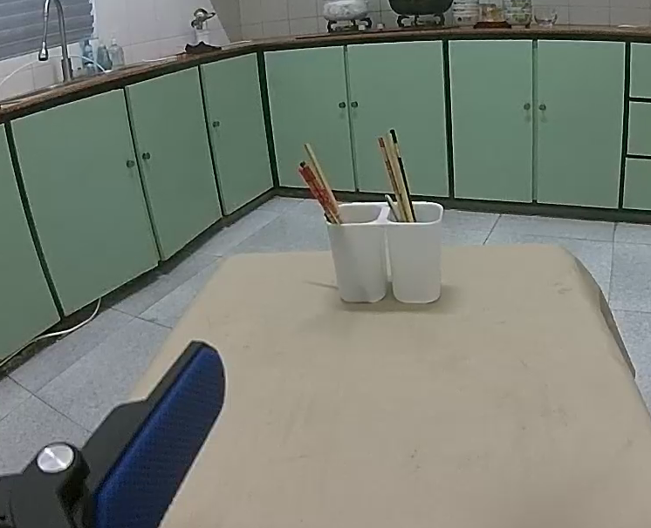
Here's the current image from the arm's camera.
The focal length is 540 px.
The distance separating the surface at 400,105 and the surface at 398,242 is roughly 166.6 cm.
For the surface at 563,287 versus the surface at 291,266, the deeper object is the surface at 291,266.
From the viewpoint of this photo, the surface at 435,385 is 56.9 cm away.
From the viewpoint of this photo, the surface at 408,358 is 62.3 cm away.
